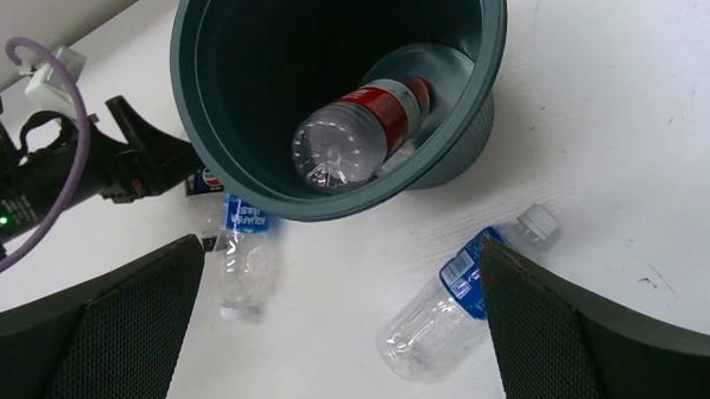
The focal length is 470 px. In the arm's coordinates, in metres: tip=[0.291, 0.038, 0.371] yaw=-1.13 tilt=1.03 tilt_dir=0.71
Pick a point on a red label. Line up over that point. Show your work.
Red label: at (380, 102)
Spot straight below the gripper: (493, 237)
Offset right in the picture: about -0.051 m
Offset up in the picture: about 0.097 m
Picture right, in the arm's axes = (cos(yaw), sin(yaw)) = (cos(-1.13), sin(-1.13)) = (0.427, -0.904)
Picture up, in the arm's axes = (-sin(yaw), cos(yaw)) = (0.904, 0.427)
Move = offset right * picture right + offset up * picture up = -0.051 * (0.427, -0.904) + 0.097 * (0.904, 0.427) = (0.066, 0.088) m
Target = tip + move = (0.291, 0.038) + (0.066, 0.088) = (0.357, 0.126) m
Distance to move = sqrt(0.066^2 + 0.088^2) = 0.110 m
Lined up before the move (within 0.02 m)? 0.110 >= 0.02, so no
